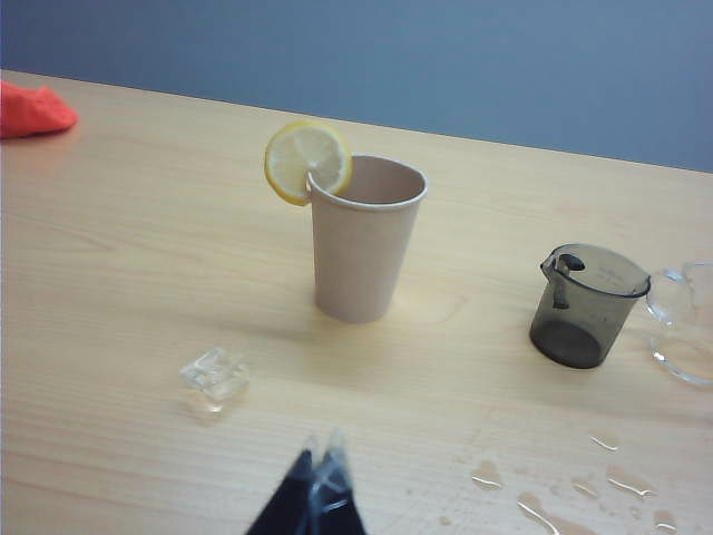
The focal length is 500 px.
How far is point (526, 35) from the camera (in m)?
0.621
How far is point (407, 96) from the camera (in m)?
0.675
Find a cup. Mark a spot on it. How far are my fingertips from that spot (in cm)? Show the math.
Where the fingertips would meet: at (316, 471), depth: about 9.5 cm
Cup: at (362, 225), depth: about 28.5 cm
Ahead = object depth - fingertip depth = 28.5 - 9.5 = 19.0 cm
Right of the fingertips: about 0.7 cm
Down from the fingertips: about -6.2 cm
Total distance = sqrt(ahead^2 + right^2 + down^2) = sqrt(19.0^2 + 0.7^2 + (-6.2)^2) = 20.0 cm
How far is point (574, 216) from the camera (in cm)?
51.6
